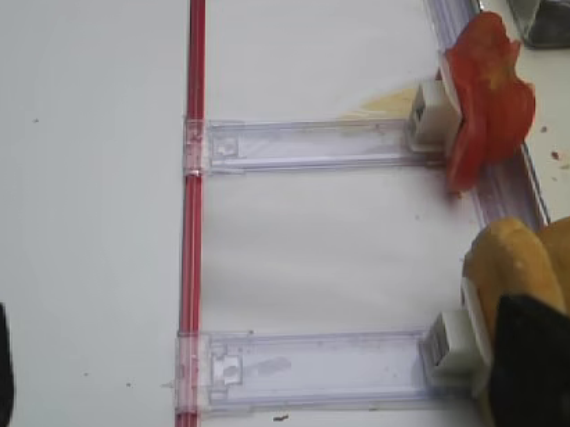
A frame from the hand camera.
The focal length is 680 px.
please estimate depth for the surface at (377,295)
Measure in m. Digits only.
0.36

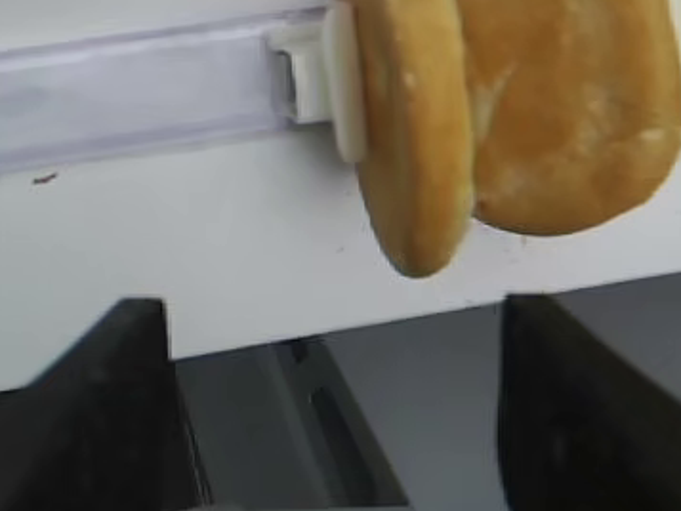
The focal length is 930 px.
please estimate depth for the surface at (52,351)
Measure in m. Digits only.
0.29

